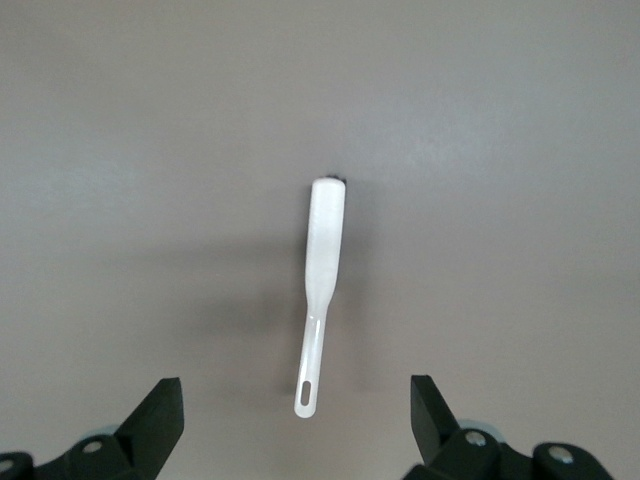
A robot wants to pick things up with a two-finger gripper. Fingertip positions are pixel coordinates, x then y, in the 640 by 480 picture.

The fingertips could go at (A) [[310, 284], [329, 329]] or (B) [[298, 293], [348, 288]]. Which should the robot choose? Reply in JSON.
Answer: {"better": "B", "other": "finger_hits_object"}

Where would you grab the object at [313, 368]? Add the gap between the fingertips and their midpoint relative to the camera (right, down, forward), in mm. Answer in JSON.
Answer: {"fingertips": [[298, 286], [343, 290]], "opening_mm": 57, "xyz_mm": [-2, 59, 491]}

